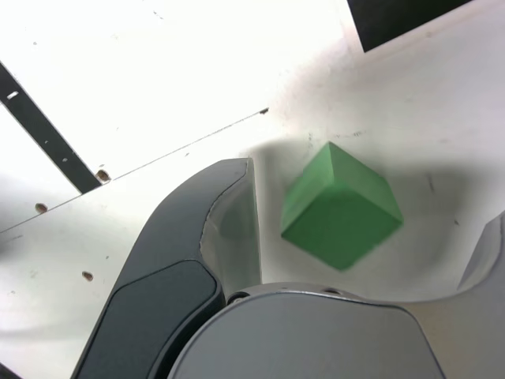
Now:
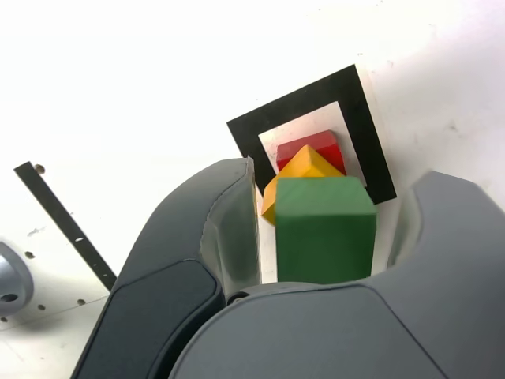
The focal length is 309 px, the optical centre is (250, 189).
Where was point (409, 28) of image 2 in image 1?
out of view
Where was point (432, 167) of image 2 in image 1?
out of view
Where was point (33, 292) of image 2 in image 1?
out of view
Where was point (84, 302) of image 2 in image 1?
[45, 209]
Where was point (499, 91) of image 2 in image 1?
out of view
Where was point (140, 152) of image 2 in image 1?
out of view
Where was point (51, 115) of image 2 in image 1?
out of view
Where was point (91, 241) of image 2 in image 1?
[32, 98]
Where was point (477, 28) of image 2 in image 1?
out of view
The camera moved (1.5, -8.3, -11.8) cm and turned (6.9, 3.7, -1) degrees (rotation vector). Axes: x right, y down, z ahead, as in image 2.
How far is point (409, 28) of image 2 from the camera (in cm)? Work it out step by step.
Match in image 1: out of view, so can't triangulate
Depth ≈ 19.3 cm
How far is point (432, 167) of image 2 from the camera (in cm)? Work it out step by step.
Match in image 1: out of view, so can't triangulate
Depth ≈ 22.7 cm
